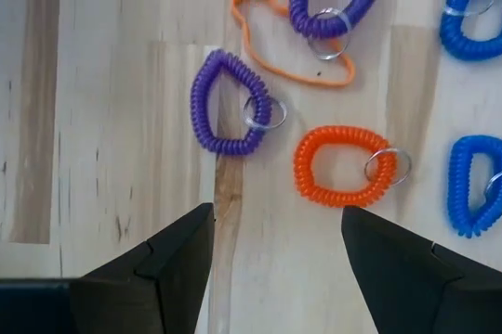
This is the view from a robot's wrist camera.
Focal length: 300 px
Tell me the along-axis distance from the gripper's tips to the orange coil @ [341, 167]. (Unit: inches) About 2.5 inches, forward only.
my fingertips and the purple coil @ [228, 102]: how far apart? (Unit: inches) It's 3.2 inches.
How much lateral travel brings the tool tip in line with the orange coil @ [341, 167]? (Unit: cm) 4.1 centimeters right to line up with the orange coil @ [341, 167].
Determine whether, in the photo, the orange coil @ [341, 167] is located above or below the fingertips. The orange coil @ [341, 167] appears above the fingertips in the photo.
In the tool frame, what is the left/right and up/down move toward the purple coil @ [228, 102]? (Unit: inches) The alignment correction needed for the purple coil @ [228, 102] in the tool frame is 0.9 inches left and 1.3 inches up.
